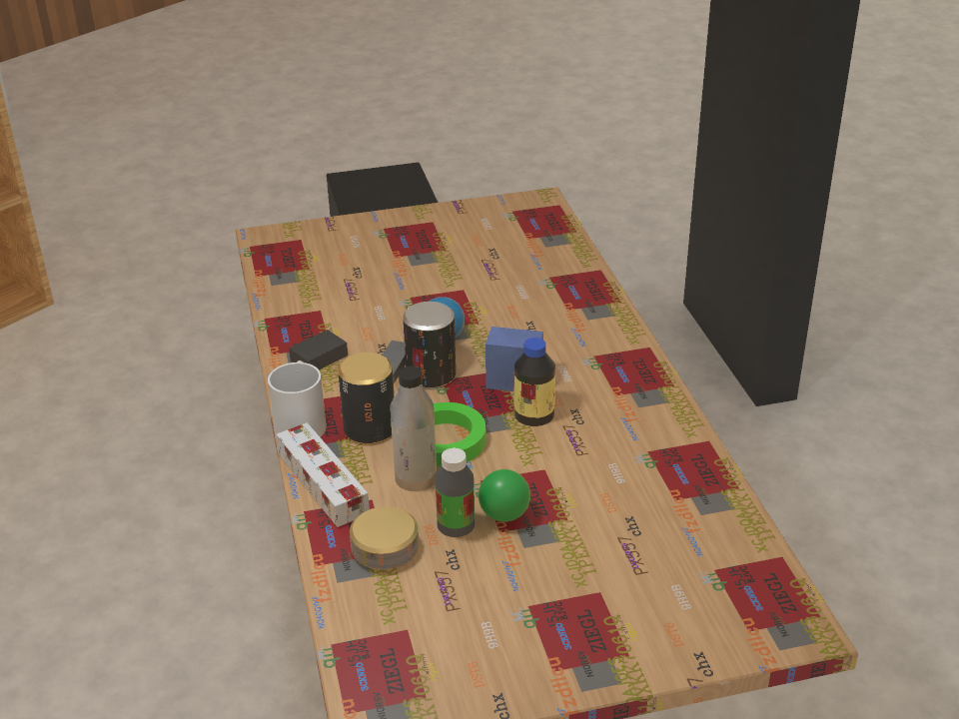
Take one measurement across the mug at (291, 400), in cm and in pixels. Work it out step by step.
True size ≈ 7.0 cm
Edges: (271, 403), (322, 397)
Size in pixels = √((322 − 271)² + (403 − 397)²) = 51 px
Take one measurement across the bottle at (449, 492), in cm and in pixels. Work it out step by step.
True size ≈ 4.7 cm
Edges: (436, 492), (474, 492)
Size in pixels = 474 − 436 = 38 px
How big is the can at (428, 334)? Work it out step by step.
True size ≈ 12.5 cm
Edges: (427, 301), (431, 387)
Size in pixels = √((431 − 427)² + (387 − 301)²) = 86 px
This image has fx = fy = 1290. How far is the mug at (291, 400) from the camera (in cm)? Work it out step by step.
Depth = focal length × true size ÷ size in pixels = 1290 × 7.0 ÷ 51 = 177.1 cm
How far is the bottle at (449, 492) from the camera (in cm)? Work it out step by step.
Depth = focal length × true size ÷ size in pixels = 1290 × 4.7 ÷ 38 = 159.6 cm
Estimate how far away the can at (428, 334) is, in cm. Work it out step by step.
Depth = focal length × true size ÷ size in pixels = 1290 × 12.5 ÷ 86 = 187.5 cm
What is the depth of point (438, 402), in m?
1.82
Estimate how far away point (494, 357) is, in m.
1.85
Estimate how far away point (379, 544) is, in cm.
157.1
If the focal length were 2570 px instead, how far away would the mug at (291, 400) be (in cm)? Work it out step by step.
Depth = focal length × true size ÷ size in pixels = 2570 × 7.0 ÷ 51 = 352.7 cm
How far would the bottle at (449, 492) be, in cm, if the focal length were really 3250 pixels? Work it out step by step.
Depth = focal length × true size ÷ size in pixels = 3250 × 4.7 ÷ 38 = 402.0 cm
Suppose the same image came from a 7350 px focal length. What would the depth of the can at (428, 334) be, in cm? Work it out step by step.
Depth = focal length × true size ÷ size in pixels = 7350 × 12.5 ÷ 86 = 1068.3 cm
